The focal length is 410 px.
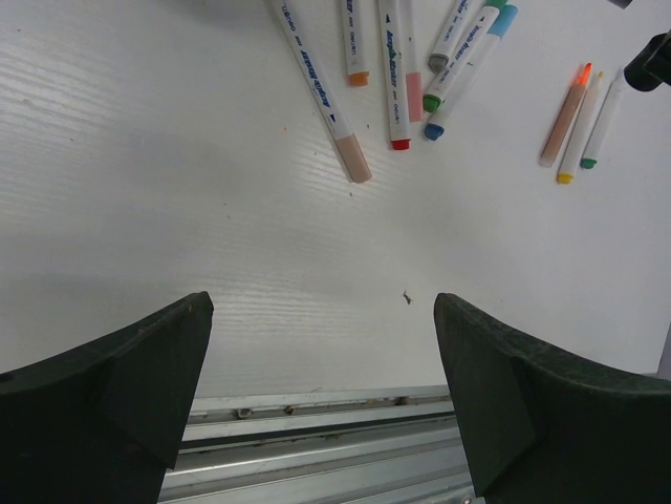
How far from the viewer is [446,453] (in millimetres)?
364

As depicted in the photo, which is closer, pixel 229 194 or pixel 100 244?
pixel 100 244

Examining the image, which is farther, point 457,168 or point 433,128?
point 457,168

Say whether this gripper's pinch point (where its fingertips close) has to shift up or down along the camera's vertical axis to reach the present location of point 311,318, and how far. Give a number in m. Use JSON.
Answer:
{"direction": "down", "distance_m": 0.023}

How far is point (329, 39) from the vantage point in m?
0.237

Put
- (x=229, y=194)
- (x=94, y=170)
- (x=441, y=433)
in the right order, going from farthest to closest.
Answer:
(x=441, y=433) > (x=229, y=194) > (x=94, y=170)

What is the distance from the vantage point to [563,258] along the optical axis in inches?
16.16

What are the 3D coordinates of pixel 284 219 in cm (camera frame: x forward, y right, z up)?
(24.2, -3.2, 2.2)

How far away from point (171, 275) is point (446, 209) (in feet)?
0.657

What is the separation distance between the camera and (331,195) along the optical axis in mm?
256

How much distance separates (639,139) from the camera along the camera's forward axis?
0.450 meters

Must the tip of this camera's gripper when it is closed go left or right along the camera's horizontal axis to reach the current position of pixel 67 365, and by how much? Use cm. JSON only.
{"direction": "left", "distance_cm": 5.0}

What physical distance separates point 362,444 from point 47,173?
0.865 feet

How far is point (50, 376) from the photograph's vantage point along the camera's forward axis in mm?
76

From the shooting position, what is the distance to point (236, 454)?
255mm

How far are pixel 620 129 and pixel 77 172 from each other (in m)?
0.490

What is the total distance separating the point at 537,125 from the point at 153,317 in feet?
1.152

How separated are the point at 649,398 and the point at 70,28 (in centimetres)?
22.7

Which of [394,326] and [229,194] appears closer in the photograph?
[229,194]

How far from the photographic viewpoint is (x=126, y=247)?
0.199 meters

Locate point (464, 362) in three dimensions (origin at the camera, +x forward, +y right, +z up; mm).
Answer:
(119, 37, -31)

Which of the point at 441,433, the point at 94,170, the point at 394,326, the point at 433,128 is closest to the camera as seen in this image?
the point at 94,170

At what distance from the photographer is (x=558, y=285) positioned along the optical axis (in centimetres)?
41.4

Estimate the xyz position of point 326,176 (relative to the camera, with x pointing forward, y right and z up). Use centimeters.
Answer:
(25.2, -0.7, 4.9)

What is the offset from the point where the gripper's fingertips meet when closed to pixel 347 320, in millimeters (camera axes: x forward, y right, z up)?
(130, 12, -26)

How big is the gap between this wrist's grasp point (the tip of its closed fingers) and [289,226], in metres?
0.104

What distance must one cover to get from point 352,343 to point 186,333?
0.172 metres
